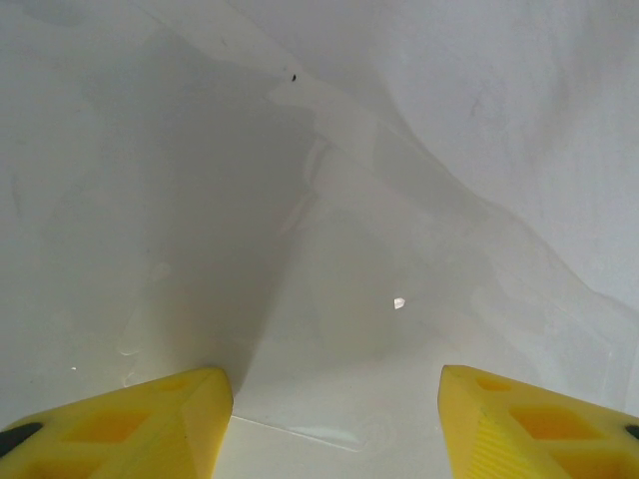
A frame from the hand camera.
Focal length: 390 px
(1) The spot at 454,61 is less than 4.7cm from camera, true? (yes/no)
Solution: No.
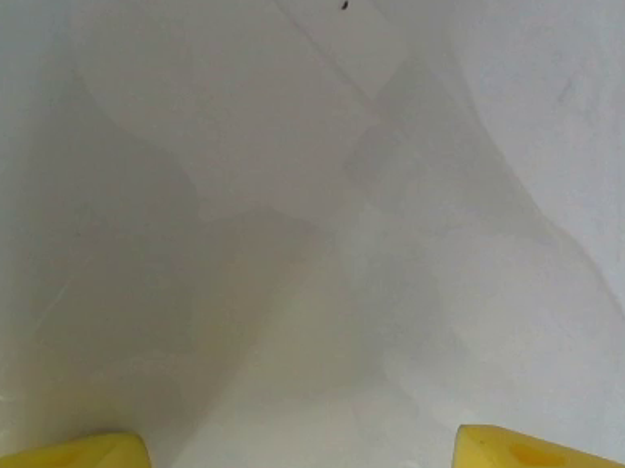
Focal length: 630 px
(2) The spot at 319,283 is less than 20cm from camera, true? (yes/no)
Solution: Yes.
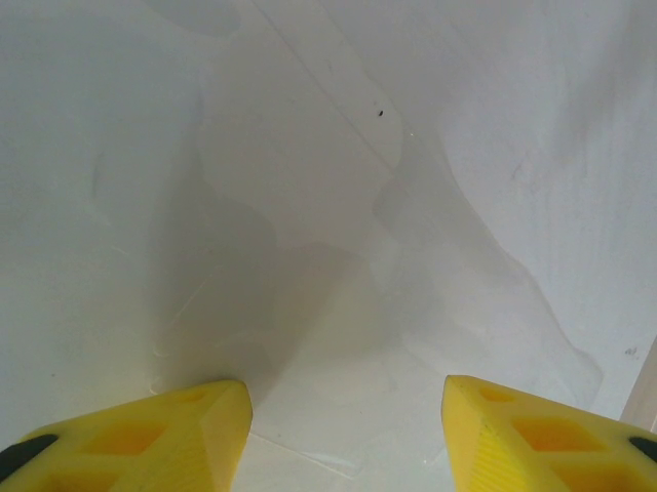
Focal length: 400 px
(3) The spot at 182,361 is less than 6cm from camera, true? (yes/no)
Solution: No.
